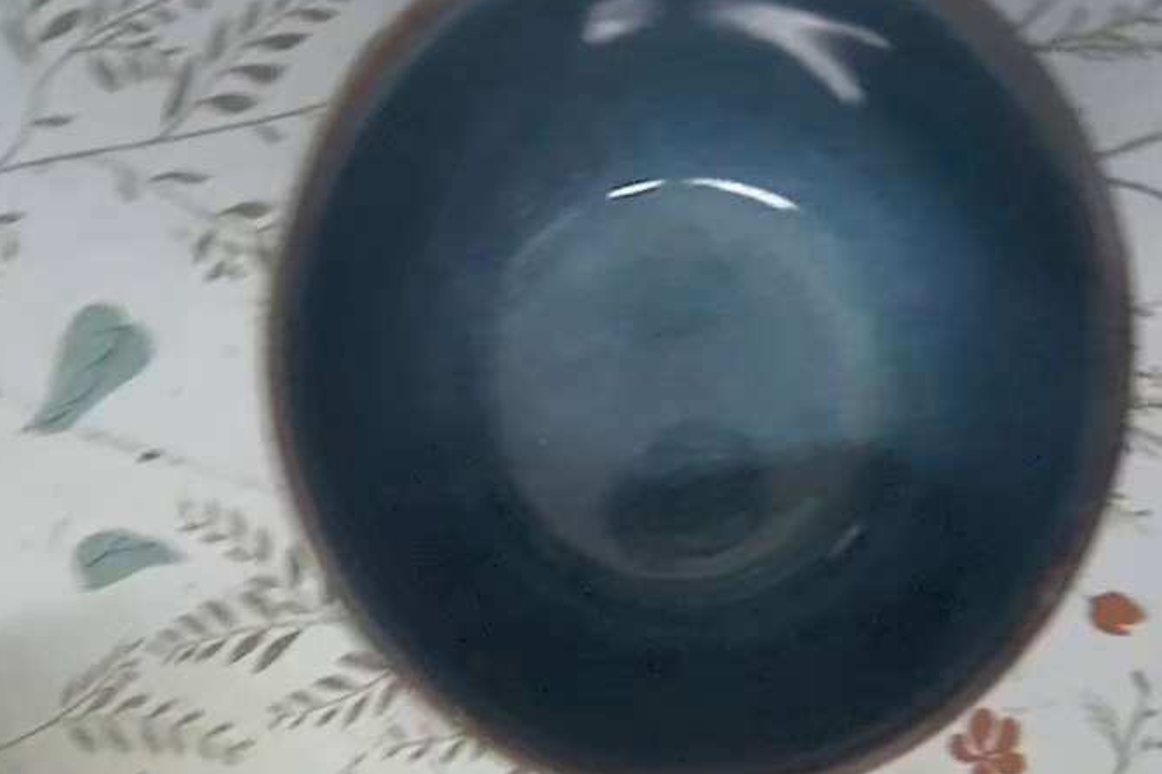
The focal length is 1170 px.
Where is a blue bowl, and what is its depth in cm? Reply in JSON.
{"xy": [707, 282], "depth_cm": 25.3}
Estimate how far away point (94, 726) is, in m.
0.251
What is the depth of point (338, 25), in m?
0.260
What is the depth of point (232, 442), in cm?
25.5
